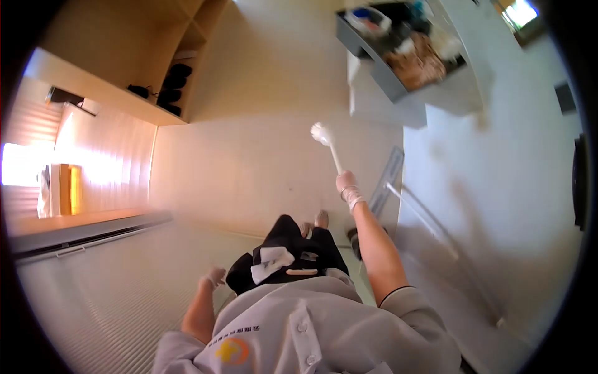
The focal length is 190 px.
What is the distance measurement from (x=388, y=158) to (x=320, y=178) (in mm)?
559

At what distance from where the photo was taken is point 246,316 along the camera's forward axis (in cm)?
19.6

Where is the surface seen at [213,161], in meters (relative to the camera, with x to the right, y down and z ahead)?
(-0.662, -0.170, 1.429)

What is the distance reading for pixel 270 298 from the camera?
238 mm

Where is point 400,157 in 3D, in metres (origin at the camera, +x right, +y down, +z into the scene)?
(0.829, -0.201, 1.355)

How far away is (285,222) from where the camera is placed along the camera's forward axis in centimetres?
81.6

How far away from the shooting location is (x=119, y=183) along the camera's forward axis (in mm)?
1481

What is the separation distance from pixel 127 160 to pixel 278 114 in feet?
5.731

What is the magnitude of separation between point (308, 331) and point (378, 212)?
52.04 inches

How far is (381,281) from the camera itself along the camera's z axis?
1.073ft

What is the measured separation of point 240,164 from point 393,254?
129.1 cm

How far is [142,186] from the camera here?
145.9 centimetres

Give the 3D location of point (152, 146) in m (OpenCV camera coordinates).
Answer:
(-1.389, -0.352, 1.451)

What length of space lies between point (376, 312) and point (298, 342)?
0.340 ft

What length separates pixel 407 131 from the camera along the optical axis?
1.271 metres

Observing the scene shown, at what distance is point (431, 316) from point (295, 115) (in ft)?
4.918

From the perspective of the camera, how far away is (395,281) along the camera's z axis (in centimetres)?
31.2

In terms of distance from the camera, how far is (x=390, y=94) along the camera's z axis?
46.7cm
